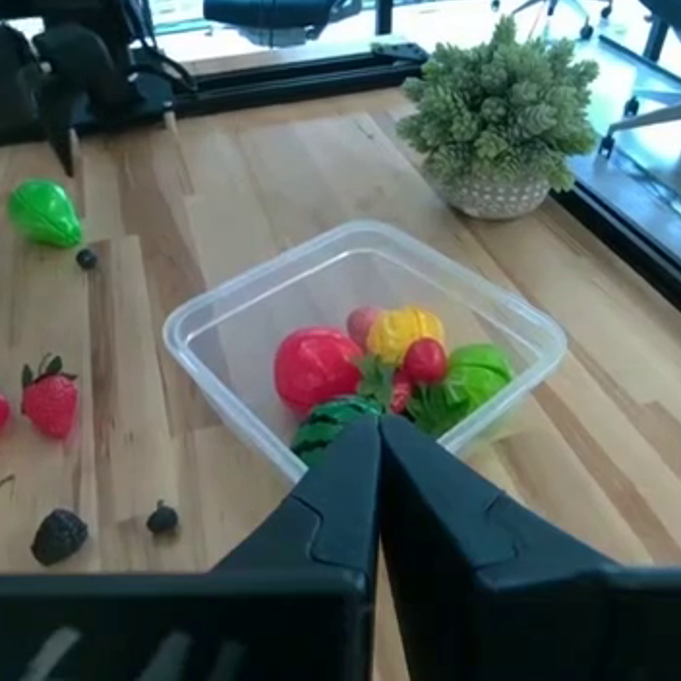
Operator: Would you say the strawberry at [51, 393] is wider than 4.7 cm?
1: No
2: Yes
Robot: 1
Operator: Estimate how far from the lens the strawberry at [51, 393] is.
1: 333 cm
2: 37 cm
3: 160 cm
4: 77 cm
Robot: 2
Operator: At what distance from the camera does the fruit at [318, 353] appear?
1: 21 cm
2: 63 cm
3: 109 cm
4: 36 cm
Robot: 4
